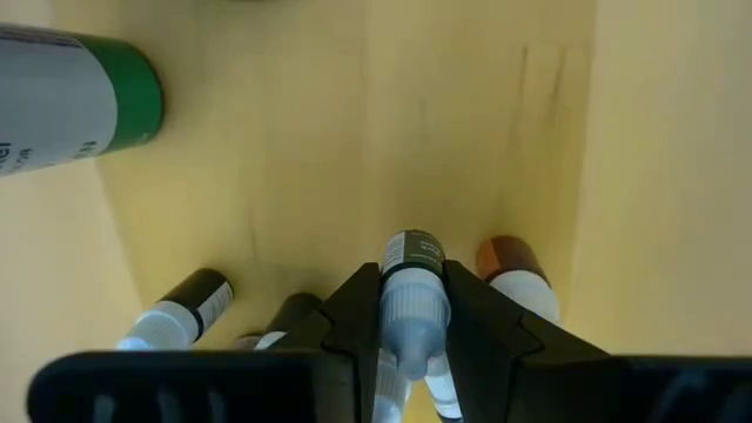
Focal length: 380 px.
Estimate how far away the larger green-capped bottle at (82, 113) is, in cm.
10.4
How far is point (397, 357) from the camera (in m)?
0.078
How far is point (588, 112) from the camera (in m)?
0.107
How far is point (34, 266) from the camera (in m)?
0.158
